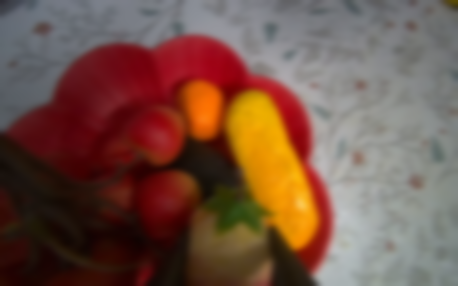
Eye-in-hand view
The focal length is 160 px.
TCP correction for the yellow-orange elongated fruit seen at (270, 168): right: 1.2 inches; up: 0.8 inches
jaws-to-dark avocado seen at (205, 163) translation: left: 0.7 inches; up: 0.6 inches; forward: 1.9 inches
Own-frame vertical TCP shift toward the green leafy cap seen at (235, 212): up
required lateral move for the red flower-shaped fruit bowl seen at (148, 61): left
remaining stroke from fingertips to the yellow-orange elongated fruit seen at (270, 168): 1.3 inches
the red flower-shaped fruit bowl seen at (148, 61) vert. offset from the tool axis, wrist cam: up: 3.3 inches
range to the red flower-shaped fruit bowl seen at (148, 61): 5.7 inches
